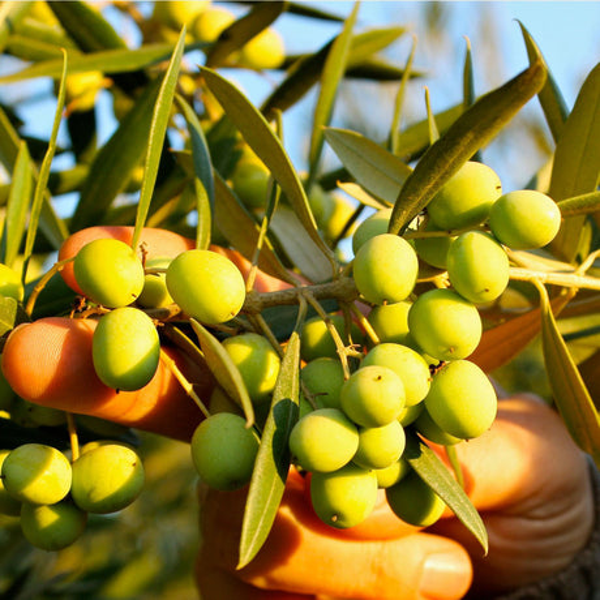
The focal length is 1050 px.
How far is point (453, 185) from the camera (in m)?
0.236
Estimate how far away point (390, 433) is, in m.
0.221
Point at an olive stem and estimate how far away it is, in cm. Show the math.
Location: (184, 382)
Opposite edges: (161, 348), (209, 415)
Apparent span = sqrt((209 - 161)^2 + (415 - 348)^2) = 82 px
Physical span ≈ 1.9 cm
Depth = focal length * physical span / apparent span = 1050 * 1.9 / 82 = 24.3 cm
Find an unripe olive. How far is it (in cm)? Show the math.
Location: (125, 348)
Opposite edges: (125, 307), (125, 390)
Apparent span = 390 - 307 = 83 px
Physical span ≈ 1.8 cm
Depth = focal length * physical span / apparent span = 1050 * 1.8 / 83 = 22.8 cm
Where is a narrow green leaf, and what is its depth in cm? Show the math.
Location: (271, 457)
Opposite edges: (243, 566), (295, 331)
Apparent span = sqrt((295 - 243)^2 + (566 - 331)^2) = 241 px
Physical span ≈ 5.0 cm
Depth = focal length * physical span / apparent span = 1050 * 5.0 / 241 = 21.8 cm
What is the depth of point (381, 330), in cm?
24.6
